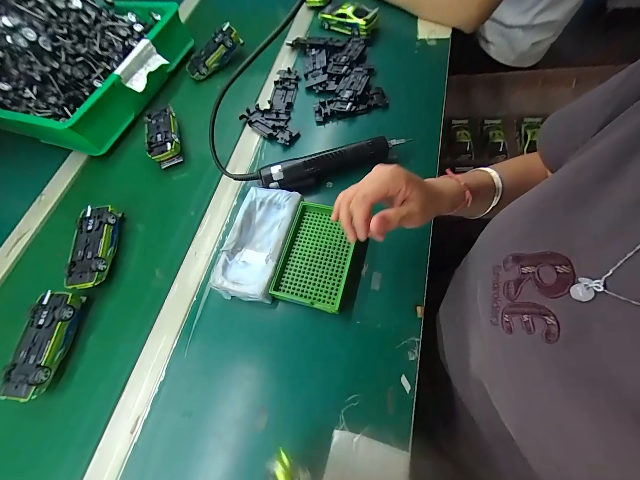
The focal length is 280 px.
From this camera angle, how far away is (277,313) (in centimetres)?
35.8

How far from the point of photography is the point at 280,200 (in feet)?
1.324

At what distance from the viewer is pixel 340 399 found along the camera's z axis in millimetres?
315

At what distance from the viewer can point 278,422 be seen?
1.016 ft

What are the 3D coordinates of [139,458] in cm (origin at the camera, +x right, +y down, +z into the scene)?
(-20.2, 24.5, 31.3)

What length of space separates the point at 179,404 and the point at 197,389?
24 mm

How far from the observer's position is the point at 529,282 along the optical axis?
0.698 ft

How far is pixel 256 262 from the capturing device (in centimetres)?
37.5

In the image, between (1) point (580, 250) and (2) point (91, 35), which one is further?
(2) point (91, 35)

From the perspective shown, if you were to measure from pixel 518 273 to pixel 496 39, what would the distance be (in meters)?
0.752

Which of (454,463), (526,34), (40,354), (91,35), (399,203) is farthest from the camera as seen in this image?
(526,34)

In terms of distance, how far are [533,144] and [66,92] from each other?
0.996 meters

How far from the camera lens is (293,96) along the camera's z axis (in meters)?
0.535

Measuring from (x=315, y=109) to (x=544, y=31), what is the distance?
609mm

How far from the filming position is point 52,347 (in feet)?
1.184

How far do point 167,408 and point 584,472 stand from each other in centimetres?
38.1

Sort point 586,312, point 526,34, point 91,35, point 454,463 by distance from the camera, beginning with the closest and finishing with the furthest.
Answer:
point 586,312, point 454,463, point 91,35, point 526,34

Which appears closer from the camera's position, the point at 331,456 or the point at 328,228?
the point at 331,456

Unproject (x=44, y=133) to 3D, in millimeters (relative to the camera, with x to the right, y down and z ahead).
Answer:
(-502, -195, 510)

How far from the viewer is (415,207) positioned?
261 mm

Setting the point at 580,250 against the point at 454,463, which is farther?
the point at 454,463

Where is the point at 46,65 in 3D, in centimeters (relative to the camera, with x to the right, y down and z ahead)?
(-49.3, -31.4, 50.4)

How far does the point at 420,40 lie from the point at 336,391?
0.621 m
